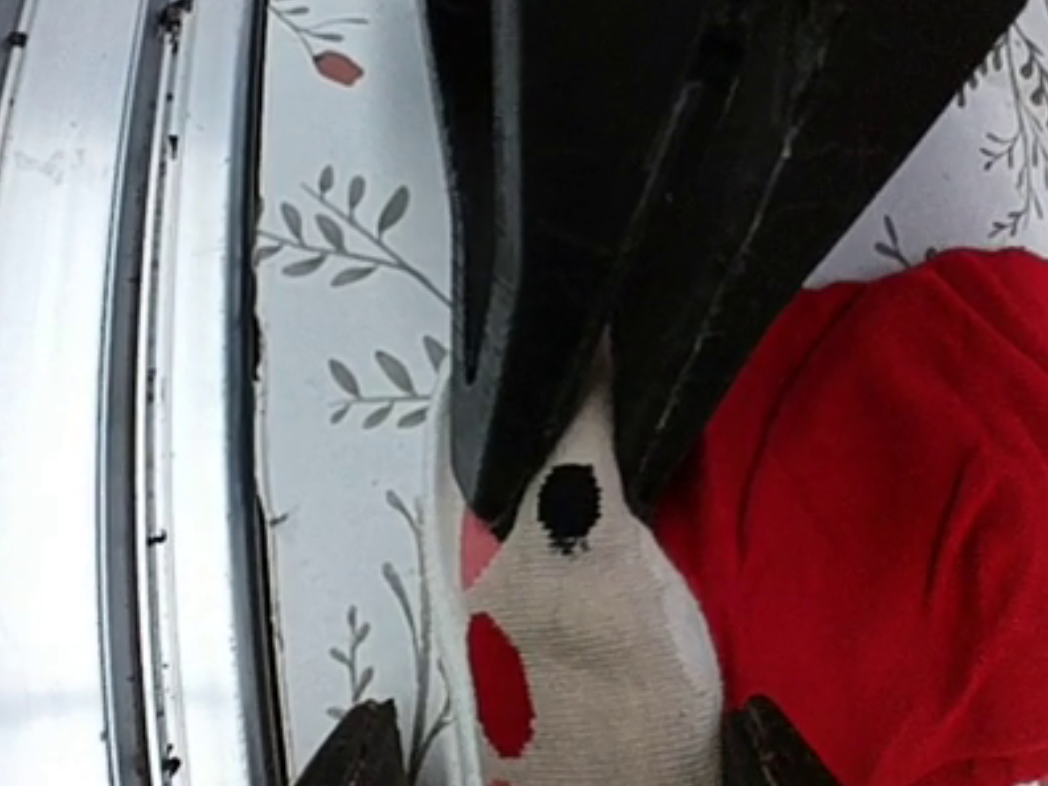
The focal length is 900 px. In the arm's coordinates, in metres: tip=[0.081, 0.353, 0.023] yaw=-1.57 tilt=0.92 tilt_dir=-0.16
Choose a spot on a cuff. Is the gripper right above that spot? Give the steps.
Cuff: pixel (612, 681)
Where the gripper would land: (561, 738)
Error right in the picture ≈ 0.003 m
Error up in the picture ≈ 0.006 m
Picture right, in the arm's axes = (cos(yaw), sin(yaw)) = (cos(-1.57), sin(-1.57)) = (0.001, -1.000)
Picture up, in the arm's axes = (-sin(yaw), cos(yaw)) = (1.000, 0.001)
Move = error right · picture right + error up · picture up = 0.003 · (0.001, -1.000) + 0.006 · (1.000, 0.001) = (0.006, -0.003) m
Goal = tip + move = (0.081, 0.353) + (0.006, -0.003) = (0.087, 0.350) m
Distance to move = √(0.006² + (-0.003)²) = 0.007 m
Lined up (within 0.02 m)? 0.007 < 0.02, so yes
